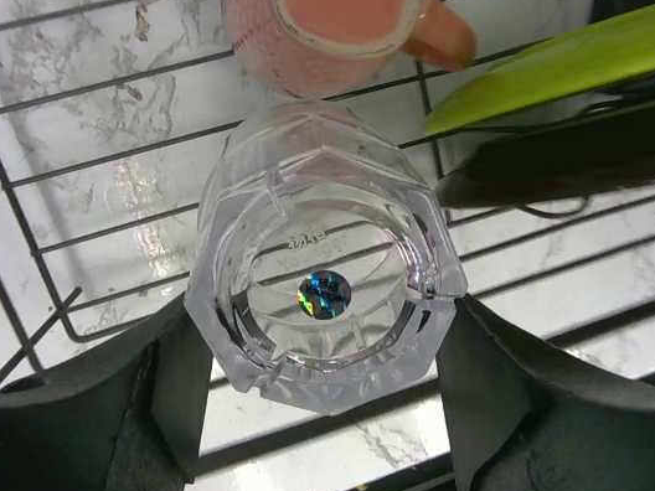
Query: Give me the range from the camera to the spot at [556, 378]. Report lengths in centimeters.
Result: 7.5 cm
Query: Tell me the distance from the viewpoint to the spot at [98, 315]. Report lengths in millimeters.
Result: 250 mm
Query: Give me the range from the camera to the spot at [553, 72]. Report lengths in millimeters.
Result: 136 mm
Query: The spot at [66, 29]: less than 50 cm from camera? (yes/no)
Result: yes
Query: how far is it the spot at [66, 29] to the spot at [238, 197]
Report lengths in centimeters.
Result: 17.0 cm
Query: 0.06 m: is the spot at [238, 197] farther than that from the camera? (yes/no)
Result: yes
